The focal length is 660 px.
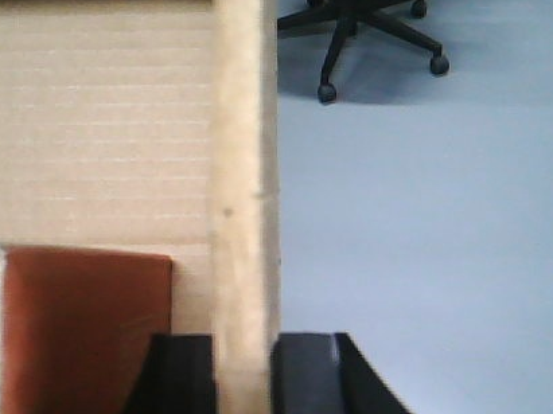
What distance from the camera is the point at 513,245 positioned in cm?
140.8

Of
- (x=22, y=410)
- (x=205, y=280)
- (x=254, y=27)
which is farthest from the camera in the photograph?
(x=205, y=280)

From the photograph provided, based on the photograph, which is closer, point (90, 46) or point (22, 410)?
point (22, 410)

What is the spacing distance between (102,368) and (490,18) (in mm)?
1833

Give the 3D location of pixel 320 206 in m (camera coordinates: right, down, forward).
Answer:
(0.101, -0.001, 1.512)

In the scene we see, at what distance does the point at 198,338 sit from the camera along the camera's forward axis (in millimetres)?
107

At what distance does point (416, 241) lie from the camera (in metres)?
1.442

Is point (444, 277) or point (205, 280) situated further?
point (444, 277)

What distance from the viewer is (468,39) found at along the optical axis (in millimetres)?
1780

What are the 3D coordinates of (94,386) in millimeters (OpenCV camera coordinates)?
(-50, 49, 181)

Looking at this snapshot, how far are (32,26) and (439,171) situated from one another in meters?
1.338

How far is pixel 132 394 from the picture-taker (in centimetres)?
9.6

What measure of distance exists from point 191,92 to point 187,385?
20.5cm

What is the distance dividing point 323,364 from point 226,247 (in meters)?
0.022

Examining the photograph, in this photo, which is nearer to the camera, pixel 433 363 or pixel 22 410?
pixel 22 410

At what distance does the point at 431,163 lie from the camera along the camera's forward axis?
155.5 cm

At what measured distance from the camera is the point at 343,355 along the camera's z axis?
0.331 feet

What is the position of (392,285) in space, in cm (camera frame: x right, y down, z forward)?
(23.8, 16.3, 138.6)

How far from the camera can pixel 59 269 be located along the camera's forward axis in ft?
0.511

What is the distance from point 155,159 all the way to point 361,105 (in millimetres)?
1437

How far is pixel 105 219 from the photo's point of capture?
275mm

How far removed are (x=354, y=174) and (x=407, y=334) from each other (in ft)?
1.344

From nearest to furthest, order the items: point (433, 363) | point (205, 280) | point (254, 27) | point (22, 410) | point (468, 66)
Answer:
point (254, 27) → point (22, 410) → point (205, 280) → point (433, 363) → point (468, 66)
